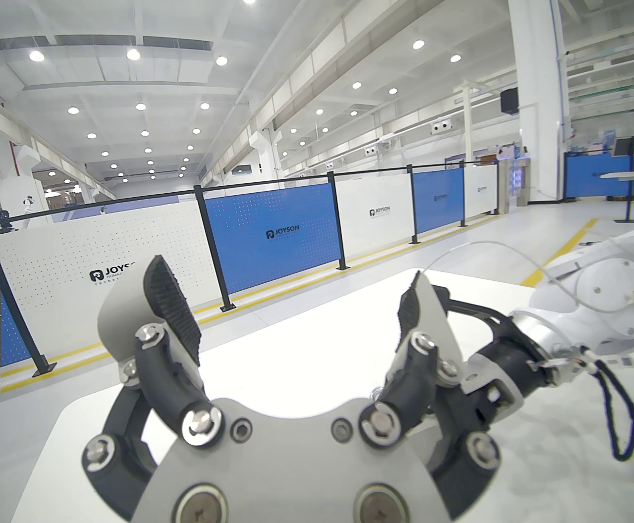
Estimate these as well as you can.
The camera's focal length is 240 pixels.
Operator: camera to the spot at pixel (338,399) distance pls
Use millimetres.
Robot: I'd estimate 348 mm.
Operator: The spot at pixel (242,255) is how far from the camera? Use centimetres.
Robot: Maybe 232 cm.
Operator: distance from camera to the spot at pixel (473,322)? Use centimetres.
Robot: It's roughly 47 cm from the lens.
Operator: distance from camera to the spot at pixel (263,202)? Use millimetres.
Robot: I'd estimate 2348 mm.
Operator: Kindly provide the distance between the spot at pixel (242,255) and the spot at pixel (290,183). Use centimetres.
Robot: Best guess: 98 cm.
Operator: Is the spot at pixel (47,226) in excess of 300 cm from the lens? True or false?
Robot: false
